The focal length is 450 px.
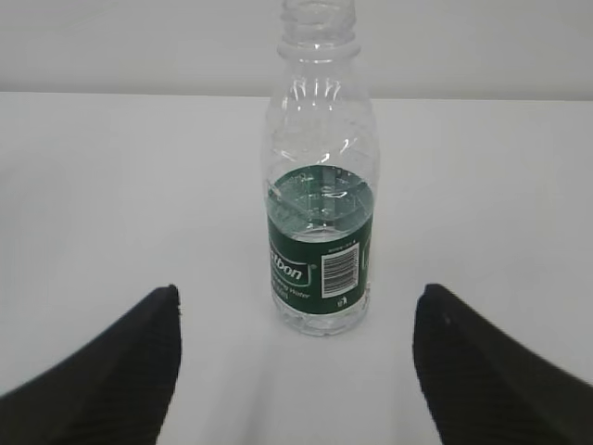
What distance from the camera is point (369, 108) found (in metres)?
0.48

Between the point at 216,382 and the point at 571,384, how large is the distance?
0.19 m

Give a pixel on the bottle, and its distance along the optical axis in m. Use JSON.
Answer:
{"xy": [320, 214], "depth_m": 0.199}

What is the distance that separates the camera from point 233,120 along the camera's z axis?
47.5 centimetres

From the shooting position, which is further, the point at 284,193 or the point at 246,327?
the point at 246,327

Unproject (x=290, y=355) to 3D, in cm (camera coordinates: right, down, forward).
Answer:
(-0.5, 8.1, 24.5)

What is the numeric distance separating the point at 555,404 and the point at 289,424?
0.17m

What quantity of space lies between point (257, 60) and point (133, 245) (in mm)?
288

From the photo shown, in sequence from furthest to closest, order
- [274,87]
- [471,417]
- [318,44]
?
[274,87] → [318,44] → [471,417]

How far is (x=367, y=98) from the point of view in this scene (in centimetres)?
50.5

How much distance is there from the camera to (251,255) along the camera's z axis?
31.0 centimetres

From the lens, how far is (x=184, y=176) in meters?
0.39

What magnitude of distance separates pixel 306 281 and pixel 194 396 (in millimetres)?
82

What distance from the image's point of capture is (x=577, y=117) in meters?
0.45

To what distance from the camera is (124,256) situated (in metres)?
0.32

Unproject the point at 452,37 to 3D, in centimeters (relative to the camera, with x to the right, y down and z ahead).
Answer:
(16.4, -17.9, 48.8)

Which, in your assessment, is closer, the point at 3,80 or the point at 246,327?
the point at 246,327

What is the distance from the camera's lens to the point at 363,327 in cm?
25.8
